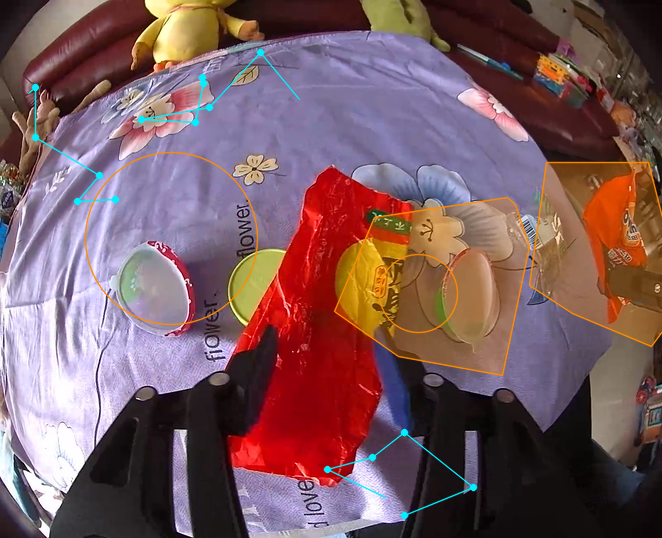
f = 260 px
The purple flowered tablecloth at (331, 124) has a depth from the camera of twenty-four centimetres.
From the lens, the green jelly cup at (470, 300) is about fifteen centimetres away.
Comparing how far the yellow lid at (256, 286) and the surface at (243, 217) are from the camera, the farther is the surface at (243, 217).
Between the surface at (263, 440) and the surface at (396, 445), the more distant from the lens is the surface at (396, 445).
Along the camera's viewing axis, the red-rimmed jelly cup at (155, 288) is fourteen centimetres out.
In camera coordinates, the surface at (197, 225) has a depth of eighteen centimetres.
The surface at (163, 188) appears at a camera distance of twenty centimetres.
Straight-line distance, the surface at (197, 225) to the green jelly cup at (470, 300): twenty-one centimetres.
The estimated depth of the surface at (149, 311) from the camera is fourteen centimetres.
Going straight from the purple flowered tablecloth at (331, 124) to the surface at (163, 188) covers eighteen centimetres.
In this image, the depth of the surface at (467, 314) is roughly fifteen centimetres.
